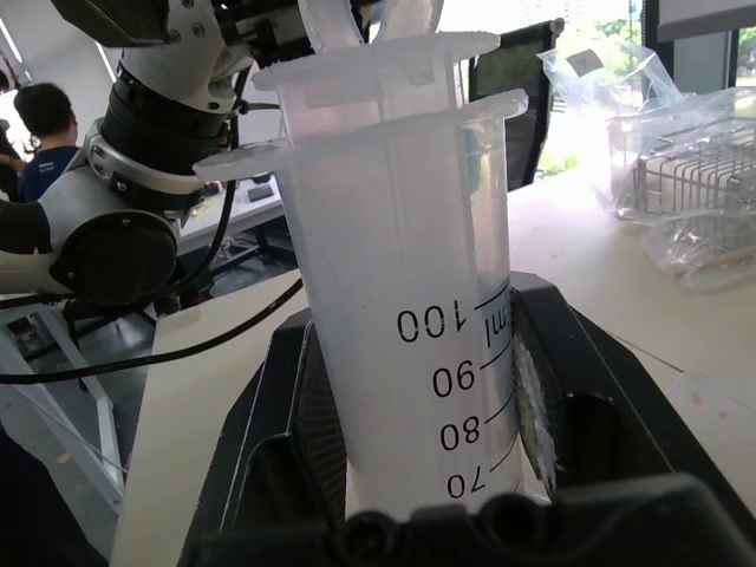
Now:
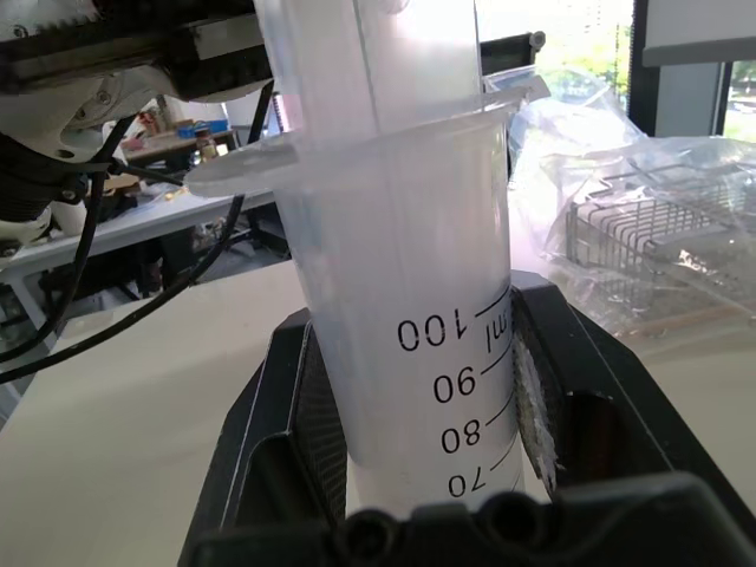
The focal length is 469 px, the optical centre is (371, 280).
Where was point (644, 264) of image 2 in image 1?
[730, 197]
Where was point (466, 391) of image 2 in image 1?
moved
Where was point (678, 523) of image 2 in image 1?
on the gripper
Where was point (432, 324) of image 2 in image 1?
moved
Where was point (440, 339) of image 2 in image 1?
moved
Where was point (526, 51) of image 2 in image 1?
[546, 37]
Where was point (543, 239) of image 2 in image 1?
[610, 195]
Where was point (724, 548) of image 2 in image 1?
on the gripper
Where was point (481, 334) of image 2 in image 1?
moved
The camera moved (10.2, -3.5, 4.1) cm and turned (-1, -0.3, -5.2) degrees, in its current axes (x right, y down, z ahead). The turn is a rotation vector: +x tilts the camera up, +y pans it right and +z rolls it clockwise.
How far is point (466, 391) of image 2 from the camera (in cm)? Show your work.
Match in image 1: it moved, so can't triangulate
Estimated depth ≈ 7.4 cm
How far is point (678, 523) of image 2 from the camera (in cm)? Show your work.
Match in image 1: it moves with the camera, so can't triangulate
Estimated depth ≈ 5.2 cm
